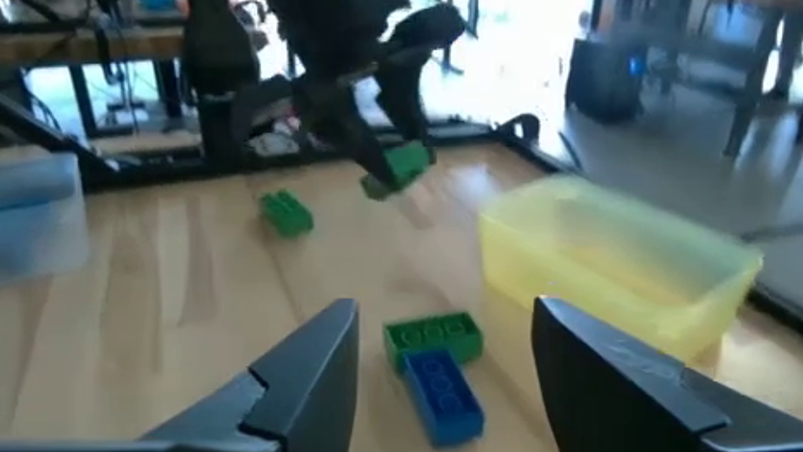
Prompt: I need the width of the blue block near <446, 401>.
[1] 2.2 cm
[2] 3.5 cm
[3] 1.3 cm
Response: [2] 3.5 cm

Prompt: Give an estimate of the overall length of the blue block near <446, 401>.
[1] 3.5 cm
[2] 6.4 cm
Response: [2] 6.4 cm

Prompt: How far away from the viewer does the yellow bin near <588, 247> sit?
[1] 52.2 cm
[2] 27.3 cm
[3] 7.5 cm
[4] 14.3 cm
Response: [1] 52.2 cm

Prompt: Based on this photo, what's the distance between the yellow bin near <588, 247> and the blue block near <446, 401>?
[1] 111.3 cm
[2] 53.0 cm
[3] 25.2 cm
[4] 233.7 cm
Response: [3] 25.2 cm

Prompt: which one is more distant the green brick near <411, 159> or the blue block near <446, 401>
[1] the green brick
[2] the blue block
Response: [1] the green brick

